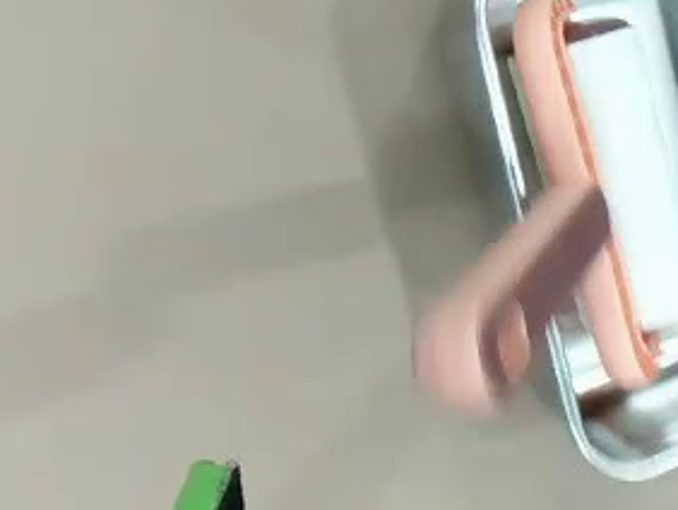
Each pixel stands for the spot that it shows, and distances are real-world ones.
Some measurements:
pixel (193, 362) → pixel (354, 66) length = 0.114 metres
camera range to pixel (426, 49) = 0.296 metres
measured depth of pixel (193, 362) = 0.296 metres
